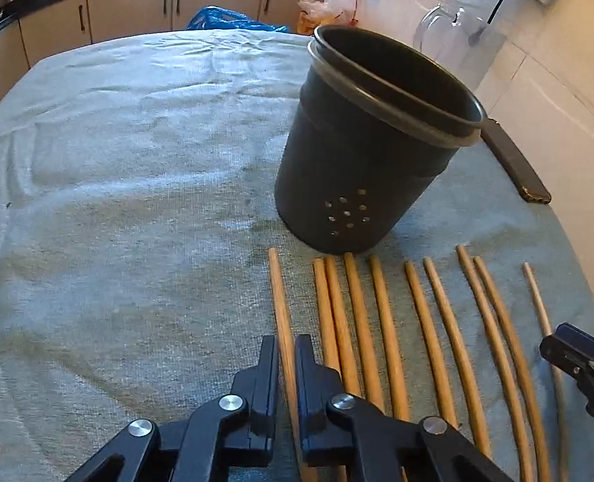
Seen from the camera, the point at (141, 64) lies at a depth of 25.1 cm.
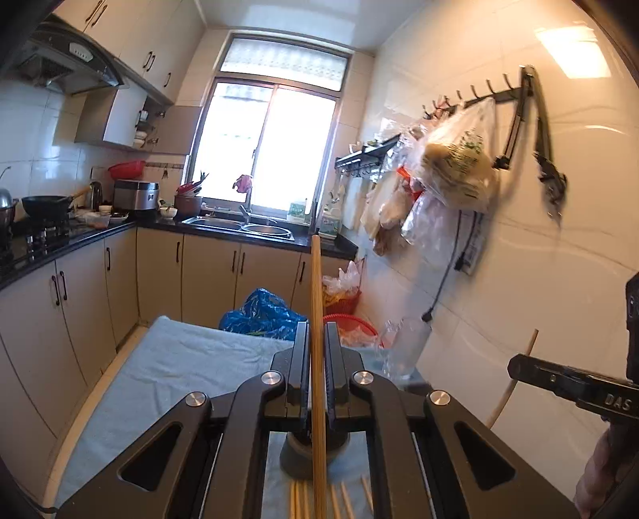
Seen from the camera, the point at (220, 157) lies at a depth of 181.8 cm.
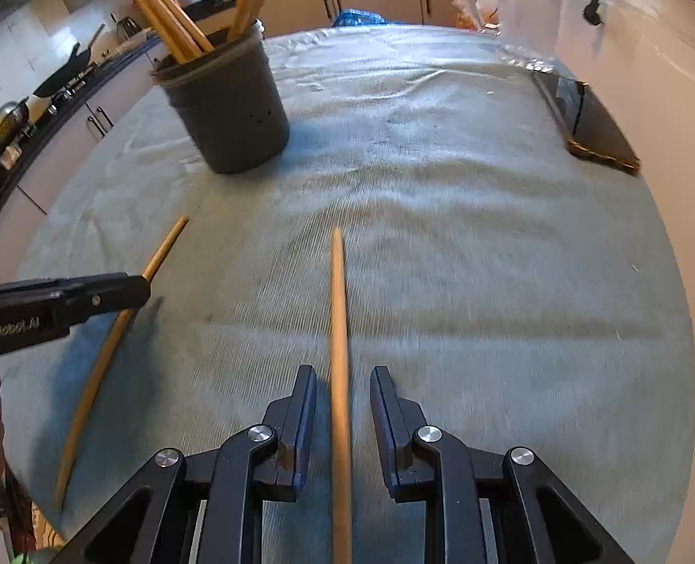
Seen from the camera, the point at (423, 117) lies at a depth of 21.5 cm.
